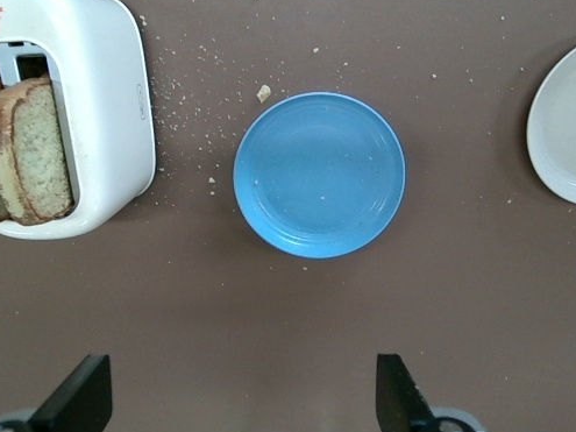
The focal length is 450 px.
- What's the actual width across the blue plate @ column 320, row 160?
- About 19.7 centimetres across.
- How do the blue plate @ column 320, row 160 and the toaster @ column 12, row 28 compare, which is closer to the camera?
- The toaster is nearer.
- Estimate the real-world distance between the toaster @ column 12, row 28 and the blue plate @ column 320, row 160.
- Close to 33.1 centimetres.
